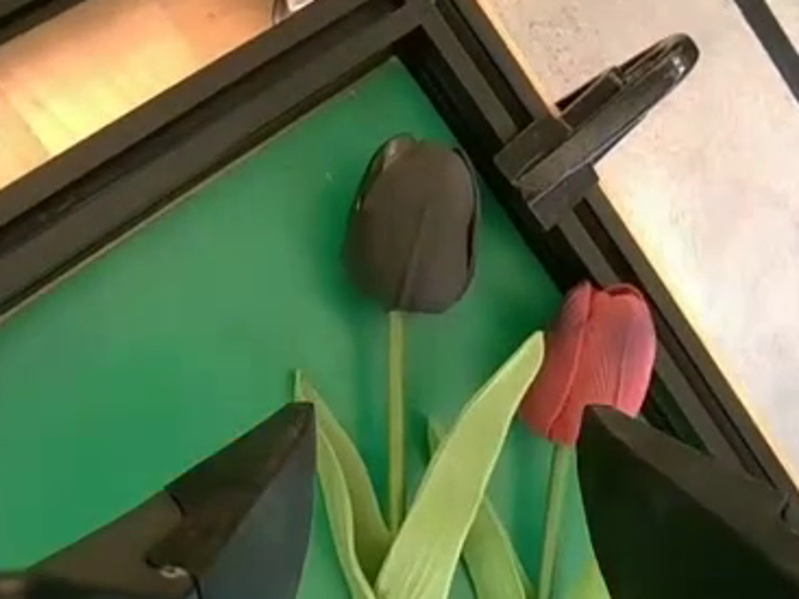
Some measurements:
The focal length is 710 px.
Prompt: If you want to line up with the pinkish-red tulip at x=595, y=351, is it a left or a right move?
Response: Right

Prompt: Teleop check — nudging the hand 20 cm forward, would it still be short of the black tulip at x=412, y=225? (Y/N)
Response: N

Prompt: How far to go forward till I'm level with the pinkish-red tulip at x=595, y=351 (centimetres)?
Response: ~7.7 cm

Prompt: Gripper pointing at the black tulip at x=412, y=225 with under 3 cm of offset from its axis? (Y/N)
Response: Y

